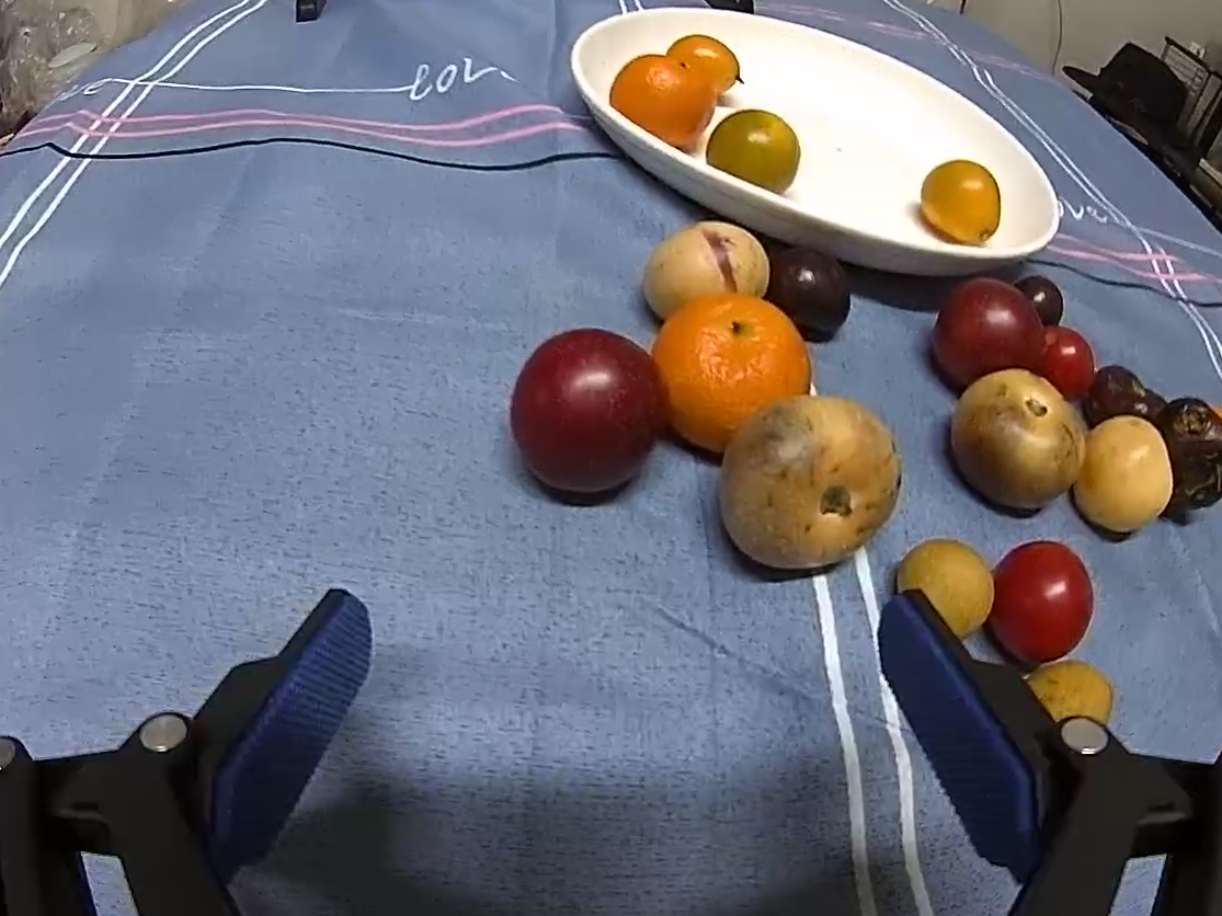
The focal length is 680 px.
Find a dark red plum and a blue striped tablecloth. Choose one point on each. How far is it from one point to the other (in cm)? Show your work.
Dark red plum: at (586, 409), depth ≈ 15.0 cm
Blue striped tablecloth: at (184, 425), depth ≈ 16.2 cm
Gap across the image ≈ 11.6 cm
Depth gap = 16.2 - 15.0 = 1.2 cm
Straight-line distance = √(gap across the image² + depth gap²) = √(11.6² + 1.2²) = 11.7 cm
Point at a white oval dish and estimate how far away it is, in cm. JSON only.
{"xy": [852, 125], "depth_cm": 34.7}
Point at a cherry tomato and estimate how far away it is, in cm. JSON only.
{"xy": [1041, 600], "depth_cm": 13.9}
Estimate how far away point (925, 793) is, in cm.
12.7
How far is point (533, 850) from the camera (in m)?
0.111
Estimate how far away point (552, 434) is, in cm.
15.1
